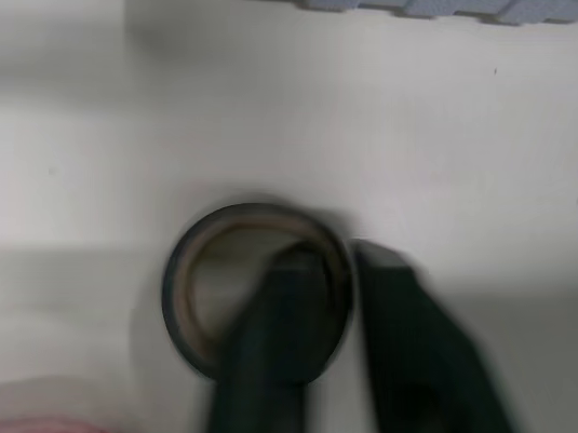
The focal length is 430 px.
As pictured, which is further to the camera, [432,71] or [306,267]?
[432,71]

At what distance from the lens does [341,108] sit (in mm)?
102

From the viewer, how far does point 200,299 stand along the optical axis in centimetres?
9.4

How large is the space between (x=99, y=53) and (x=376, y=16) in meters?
0.067

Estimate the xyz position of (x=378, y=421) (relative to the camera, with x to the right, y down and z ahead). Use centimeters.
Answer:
(1.5, 3.5, 7.3)

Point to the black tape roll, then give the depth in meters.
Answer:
(177, 303), 0.091 meters

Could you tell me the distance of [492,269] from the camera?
103 millimetres

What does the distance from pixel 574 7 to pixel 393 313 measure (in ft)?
0.299

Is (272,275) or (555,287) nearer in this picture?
(272,275)

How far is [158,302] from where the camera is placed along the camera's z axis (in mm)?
91

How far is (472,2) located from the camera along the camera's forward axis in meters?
0.102

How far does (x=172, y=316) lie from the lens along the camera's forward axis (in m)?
0.090

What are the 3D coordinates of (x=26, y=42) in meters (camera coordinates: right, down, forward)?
(-0.059, -0.039, 0.095)

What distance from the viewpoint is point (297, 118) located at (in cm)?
10.0

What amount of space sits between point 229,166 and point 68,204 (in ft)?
0.118

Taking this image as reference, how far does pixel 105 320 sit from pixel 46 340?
0.49 inches

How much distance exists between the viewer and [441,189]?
10.4 centimetres
